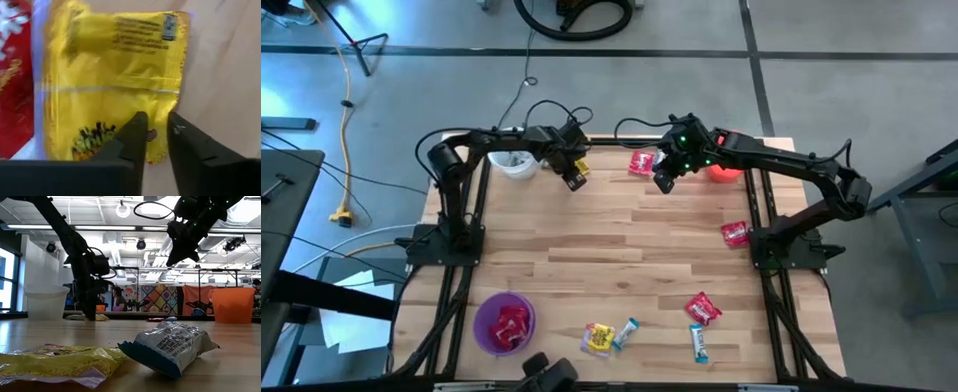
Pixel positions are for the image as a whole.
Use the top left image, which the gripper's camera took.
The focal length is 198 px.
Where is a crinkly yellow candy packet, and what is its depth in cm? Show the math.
Position in the image: (109, 77)
Endpoints: (43, 75), (178, 94)
Apparent size = √((178 - 43)² + (94 - 75)²) = 136 px
Physical size ≈ 6.6 cm
Distance = focal length · physical size / apparent size = 198 · 6.6 / 136 = 9.6 cm
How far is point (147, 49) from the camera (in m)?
0.095
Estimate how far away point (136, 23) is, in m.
0.091
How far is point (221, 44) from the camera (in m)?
0.110
